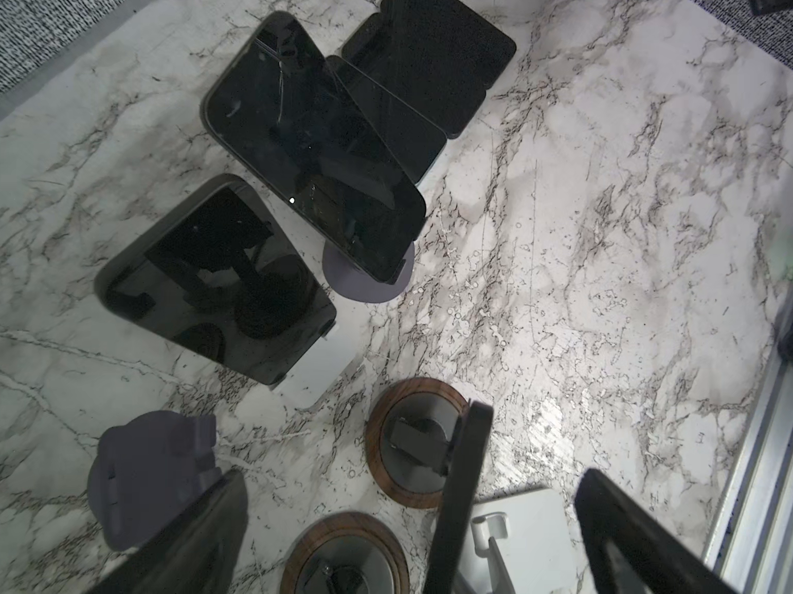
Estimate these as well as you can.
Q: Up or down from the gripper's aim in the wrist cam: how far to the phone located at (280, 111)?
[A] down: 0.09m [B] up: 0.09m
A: B
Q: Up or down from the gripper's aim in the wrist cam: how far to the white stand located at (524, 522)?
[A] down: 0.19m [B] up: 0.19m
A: A
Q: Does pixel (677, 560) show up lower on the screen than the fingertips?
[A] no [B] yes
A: B
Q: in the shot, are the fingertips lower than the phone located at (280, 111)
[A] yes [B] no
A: A
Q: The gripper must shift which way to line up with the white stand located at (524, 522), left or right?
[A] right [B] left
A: A
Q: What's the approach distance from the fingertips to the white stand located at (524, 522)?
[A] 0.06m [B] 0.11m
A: B
